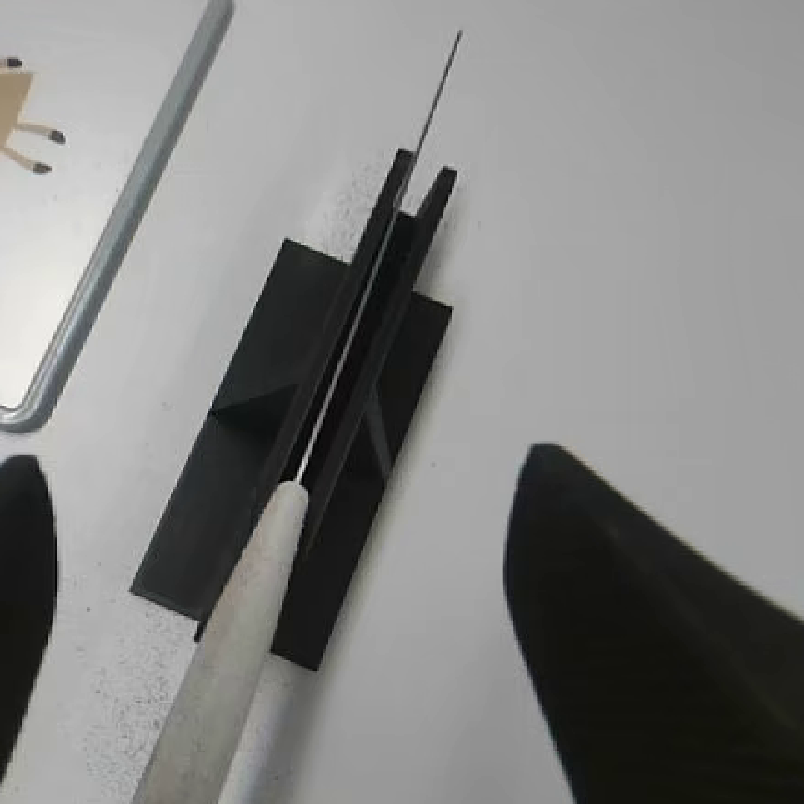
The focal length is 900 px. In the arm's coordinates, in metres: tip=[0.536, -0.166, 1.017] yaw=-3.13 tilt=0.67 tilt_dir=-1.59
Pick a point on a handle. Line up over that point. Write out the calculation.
Handle: at (189, 766)
Spot straight below the gripper: (270, 540)
Offset right in the picture ~ -0.019 m
Offset up in the picture ~ -0.049 m
Picture right, in the arm's axes = (cos(yaw), sin(yaw)) = (cos(-3.13), sin(-3.13)) = (-1.000, -0.012)
Picture up, in the arm's axes = (-sin(yaw), cos(yaw)) = (0.012, -1.000)
Move = offset right * picture right + offset up * picture up = -0.019 * (-1.000, -0.012) + (-0.049) * (0.012, -1.000) = (0.018, 0.049) m
Goal = tip + move = (0.536, -0.166) + (0.018, 0.049) = (0.554, -0.117) m
Distance to move = sqrt(0.018**2 + 0.049**2) = 0.052 m
Lined up before the move (within 0.02 m)? 0.052 >= 0.02, so no
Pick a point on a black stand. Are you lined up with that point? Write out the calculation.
Black stand: at (249, 447)
Spot straight below the gripper: (270, 540)
Offset right in the picture ~ -0.005 m
Offset up in the picture ~ 0.039 m
Picture right, in the arm's axes = (cos(yaw), sin(yaw)) = (cos(-3.13), sin(-3.13)) = (-1.000, -0.012)
Picture up, in the arm's axes = (-sin(yaw), cos(yaw)) = (0.012, -1.000)
Move = offset right * picture right + offset up * picture up = -0.005 * (-1.000, -0.012) + 0.039 * (0.012, -1.000) = (0.005, -0.039) m
Goal = tip + move = (0.536, -0.166) + (0.005, -0.039) = (0.541, -0.205) m
Distance to move = sqrt(0.005**2 + (-0.039)**2) = 0.039 m
Lined up (within 0.02 m)? 0.039 >= 0.02, so no
